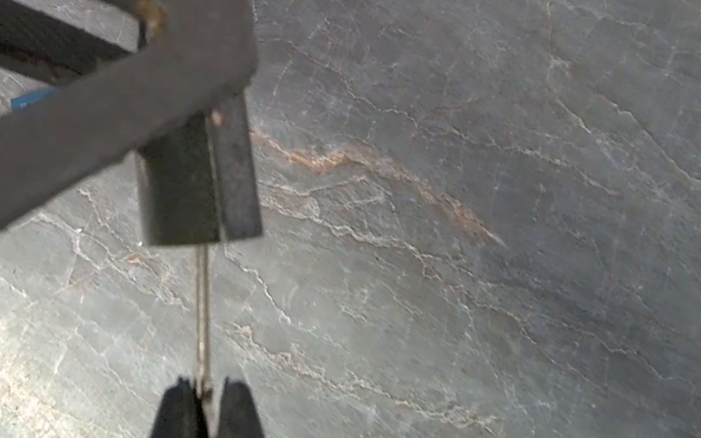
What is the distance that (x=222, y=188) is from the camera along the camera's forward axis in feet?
0.264

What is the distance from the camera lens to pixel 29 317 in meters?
0.286

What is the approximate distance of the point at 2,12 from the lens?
84 millimetres

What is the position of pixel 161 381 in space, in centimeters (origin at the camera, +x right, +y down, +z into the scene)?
(-9.9, 7.8, 30.2)

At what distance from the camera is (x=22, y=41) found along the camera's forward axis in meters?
0.086

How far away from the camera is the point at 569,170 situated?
359 millimetres

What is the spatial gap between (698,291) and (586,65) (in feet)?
0.403

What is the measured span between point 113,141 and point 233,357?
0.263 meters

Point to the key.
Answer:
[202,316]

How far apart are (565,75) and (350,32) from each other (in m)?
0.123

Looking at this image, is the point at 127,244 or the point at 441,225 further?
the point at 441,225

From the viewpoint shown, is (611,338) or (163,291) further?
(611,338)

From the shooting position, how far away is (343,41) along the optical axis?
0.331m

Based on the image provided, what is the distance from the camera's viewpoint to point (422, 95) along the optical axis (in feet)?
1.118

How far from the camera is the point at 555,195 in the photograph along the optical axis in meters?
0.356

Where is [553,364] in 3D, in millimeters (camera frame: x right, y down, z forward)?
(96, 65, 352)

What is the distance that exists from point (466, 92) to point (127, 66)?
30.1 centimetres

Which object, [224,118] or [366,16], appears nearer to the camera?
[224,118]
